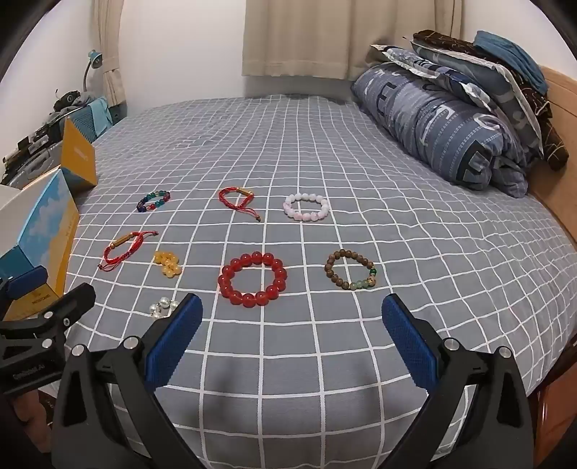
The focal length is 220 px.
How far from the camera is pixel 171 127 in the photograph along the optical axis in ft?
2.584

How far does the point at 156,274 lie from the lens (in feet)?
0.760

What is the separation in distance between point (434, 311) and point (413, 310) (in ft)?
0.091

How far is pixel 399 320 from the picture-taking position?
0.090 metres

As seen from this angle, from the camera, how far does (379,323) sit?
0.658 feet

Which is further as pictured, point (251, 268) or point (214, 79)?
point (214, 79)

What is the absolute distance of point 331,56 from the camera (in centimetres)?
78.7

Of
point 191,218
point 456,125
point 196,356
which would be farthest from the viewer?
point 456,125

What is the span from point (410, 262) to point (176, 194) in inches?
15.89

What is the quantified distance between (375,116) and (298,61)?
1.466ft

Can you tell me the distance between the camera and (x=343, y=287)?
236 millimetres

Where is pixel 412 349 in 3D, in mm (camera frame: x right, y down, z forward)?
(49, 48, 74)

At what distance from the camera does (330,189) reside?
0.395 metres

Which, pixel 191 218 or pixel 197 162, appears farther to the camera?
pixel 197 162

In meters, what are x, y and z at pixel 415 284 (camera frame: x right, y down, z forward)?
(0.148, 0.060, 0.239)

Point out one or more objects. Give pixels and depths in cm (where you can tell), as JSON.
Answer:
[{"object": "rolled blue quilt", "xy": [443, 130], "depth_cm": 43.2}, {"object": "wooden bracelet", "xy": [351, 269]}, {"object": "red beads", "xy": [252, 279], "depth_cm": 24.1}]

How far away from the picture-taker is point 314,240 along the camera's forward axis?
29.0 centimetres

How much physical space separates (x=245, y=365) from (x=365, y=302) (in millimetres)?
138
